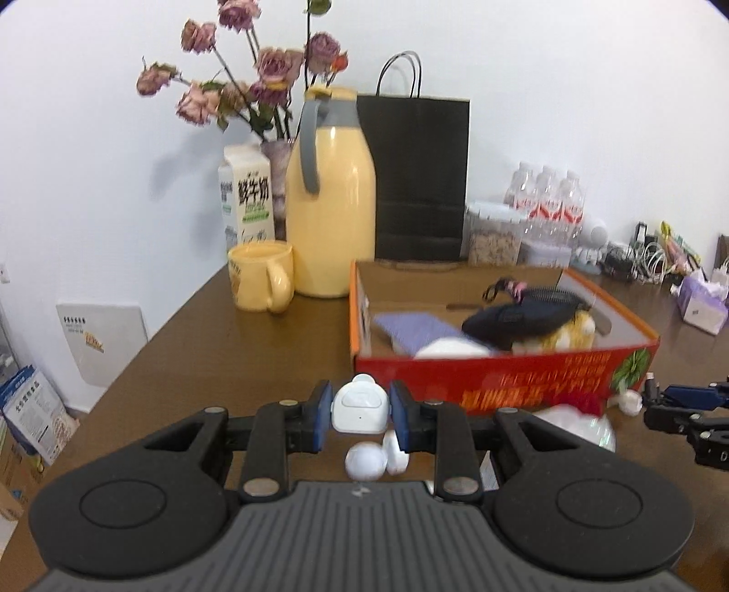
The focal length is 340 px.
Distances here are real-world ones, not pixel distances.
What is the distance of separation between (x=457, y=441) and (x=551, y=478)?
0.088 ft

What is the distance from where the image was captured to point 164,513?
4.4 cm

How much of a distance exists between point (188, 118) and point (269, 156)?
0.166m

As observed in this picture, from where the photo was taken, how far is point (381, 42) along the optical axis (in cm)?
55.5

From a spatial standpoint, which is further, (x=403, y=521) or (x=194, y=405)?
(x=194, y=405)

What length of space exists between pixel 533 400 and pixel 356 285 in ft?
0.708

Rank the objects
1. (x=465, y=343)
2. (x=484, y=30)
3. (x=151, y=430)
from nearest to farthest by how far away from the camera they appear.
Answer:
(x=151, y=430)
(x=465, y=343)
(x=484, y=30)

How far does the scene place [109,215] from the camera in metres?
0.711

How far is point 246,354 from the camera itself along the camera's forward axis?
1.218ft

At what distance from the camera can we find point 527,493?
2.07 inches

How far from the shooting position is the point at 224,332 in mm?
415

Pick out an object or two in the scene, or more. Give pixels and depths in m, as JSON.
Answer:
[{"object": "red cardboard box", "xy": [524, 378], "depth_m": 0.259}, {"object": "black pouch", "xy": [524, 319], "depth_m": 0.312}, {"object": "yellow jug", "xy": [331, 214], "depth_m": 0.464}]

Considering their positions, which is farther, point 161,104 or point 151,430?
point 161,104

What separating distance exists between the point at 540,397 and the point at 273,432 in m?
0.272

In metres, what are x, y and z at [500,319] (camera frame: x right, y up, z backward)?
(0.148, -0.017, -0.345)

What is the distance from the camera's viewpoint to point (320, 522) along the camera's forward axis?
0.161ft

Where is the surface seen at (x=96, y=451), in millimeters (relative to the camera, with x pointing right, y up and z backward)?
(-237, -132, -213)

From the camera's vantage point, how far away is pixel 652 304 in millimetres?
522
